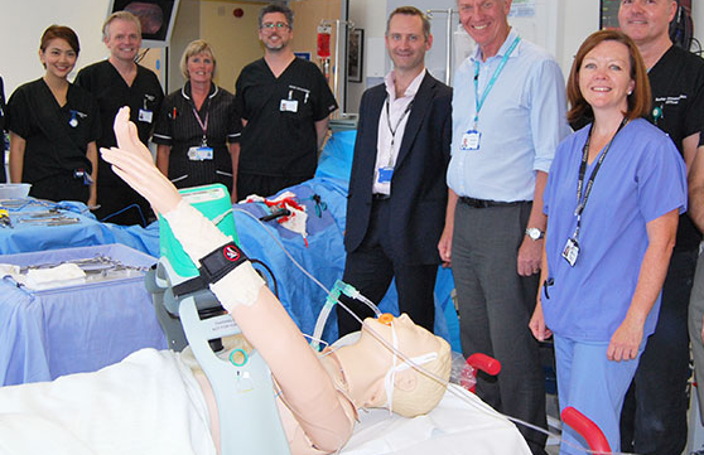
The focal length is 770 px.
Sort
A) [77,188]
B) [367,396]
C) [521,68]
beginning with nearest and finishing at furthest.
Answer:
[367,396]
[521,68]
[77,188]

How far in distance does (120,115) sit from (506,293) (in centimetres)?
151

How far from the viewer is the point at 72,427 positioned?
1.44 meters

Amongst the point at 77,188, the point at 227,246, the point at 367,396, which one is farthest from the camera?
the point at 77,188

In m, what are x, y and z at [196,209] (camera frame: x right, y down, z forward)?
(-0.29, -0.03, 1.43)

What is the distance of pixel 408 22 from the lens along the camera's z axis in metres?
2.91

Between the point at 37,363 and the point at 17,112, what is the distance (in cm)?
193

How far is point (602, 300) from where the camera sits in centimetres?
202

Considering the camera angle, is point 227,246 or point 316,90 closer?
point 227,246

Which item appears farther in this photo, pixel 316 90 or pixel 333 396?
pixel 316 90

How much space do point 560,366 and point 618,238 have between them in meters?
0.41

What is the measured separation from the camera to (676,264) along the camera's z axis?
7.76 feet

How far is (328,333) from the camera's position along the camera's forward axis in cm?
350

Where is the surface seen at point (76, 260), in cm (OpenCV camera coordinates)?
(-96, 11, 271)

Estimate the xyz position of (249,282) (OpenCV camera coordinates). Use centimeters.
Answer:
(-19, 10, 139)

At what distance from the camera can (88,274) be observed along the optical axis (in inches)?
96.1

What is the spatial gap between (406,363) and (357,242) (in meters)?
1.29

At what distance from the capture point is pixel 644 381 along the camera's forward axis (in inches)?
94.8

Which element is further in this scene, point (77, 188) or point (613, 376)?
point (77, 188)

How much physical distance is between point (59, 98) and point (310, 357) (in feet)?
9.09

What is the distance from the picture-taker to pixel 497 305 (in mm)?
2538

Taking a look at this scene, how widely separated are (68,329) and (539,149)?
5.05ft

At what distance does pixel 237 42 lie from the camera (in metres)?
7.13
